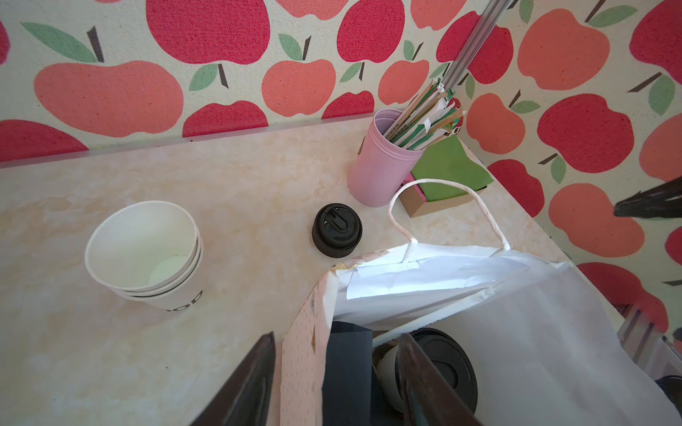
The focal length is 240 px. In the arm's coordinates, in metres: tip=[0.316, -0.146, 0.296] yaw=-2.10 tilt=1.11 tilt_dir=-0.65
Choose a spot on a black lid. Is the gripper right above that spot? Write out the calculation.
Black lid: at (337, 225)
Spot straight below the gripper: (320, 355)
Gap right in the picture ≈ 0.066 m
Gap up in the picture ≈ 0.209 m
Picture right, in the arm's axes = (cos(yaw), sin(yaw)) = (cos(-2.10), sin(-2.10)) = (-0.505, -0.863)
Picture up, in the arm's axes = (-sin(yaw), cos(yaw)) = (0.863, -0.505)
Move = gap right · picture right + gap up · picture up = 0.066 · (-0.505, -0.863) + 0.209 · (0.863, -0.505) = (0.147, -0.163) m
Target = tip + move = (0.316, -0.146) + (0.147, -0.163) = (0.463, -0.309) m
Length of the move = √(0.147² + (-0.163)²) = 0.219 m
Lined up (within 0.02 m)? 0.219 ≥ 0.02, so no
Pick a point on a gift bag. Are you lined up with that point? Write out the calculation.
Gift bag: at (401, 287)
Spot straight below the gripper: (320, 355)
Gap right in the picture ≈ 0.073 m
Gap up in the picture ≈ 0.050 m
Picture right, in the arm's axes = (cos(yaw), sin(yaw)) = (cos(-2.10), sin(-2.10)) = (-0.505, -0.863)
Picture up, in the arm's axes = (-sin(yaw), cos(yaw)) = (0.863, -0.505)
Move = gap right · picture right + gap up · picture up = 0.073 · (-0.505, -0.863) + 0.050 · (0.863, -0.505) = (0.006, -0.088) m
Target = tip + move = (0.316, -0.146) + (0.006, -0.088) = (0.322, -0.234) m
Length of the move = √(0.006² + (-0.088)²) = 0.088 m
Lined up (within 0.02 m)? 0.088 ≥ 0.02, so no
